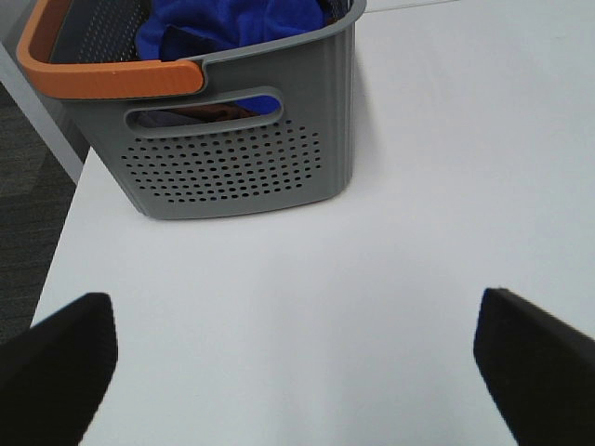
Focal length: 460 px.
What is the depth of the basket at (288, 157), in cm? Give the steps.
True size ≈ 22.3 cm
Edges: (66, 109), (350, 109)
Apparent size = 350 − 66 = 284 px
Depth = focal length × true size / apparent size = 460 × 22.3 / 284 = 36.1 cm
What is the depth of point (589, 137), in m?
0.481
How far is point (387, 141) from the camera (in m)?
0.511
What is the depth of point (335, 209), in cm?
45.8
